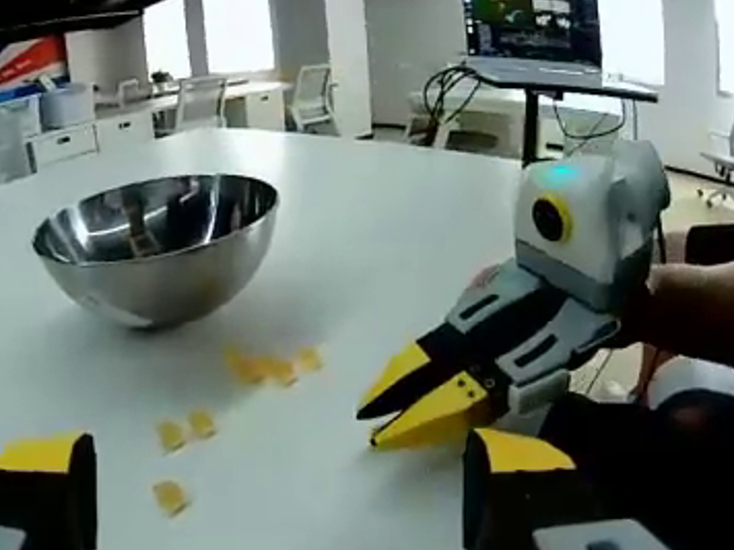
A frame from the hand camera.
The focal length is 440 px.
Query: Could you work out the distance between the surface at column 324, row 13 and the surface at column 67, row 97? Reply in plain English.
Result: 263.3 cm
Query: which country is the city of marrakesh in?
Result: morocco
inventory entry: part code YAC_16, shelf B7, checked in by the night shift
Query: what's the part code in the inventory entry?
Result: the part code is YAC_16.
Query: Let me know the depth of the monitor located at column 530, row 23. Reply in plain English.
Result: Maybe 80.1 cm.
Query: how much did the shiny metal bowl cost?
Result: i can't tell what the bowl cost from a photo.
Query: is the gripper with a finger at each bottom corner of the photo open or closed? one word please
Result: open
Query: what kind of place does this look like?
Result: it looks like an office or lab with a big white table, desks and chairs.
